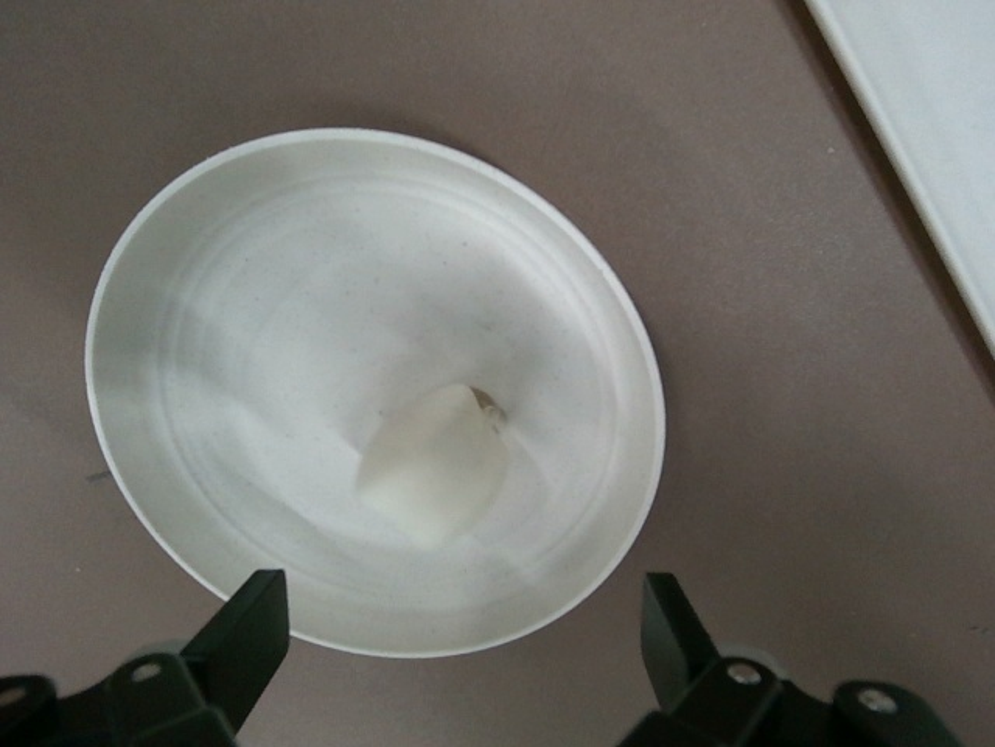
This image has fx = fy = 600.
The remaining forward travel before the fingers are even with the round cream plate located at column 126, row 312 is 0.041 m.
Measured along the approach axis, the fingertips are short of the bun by 0.050 m.
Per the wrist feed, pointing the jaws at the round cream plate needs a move up.
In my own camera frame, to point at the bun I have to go up.
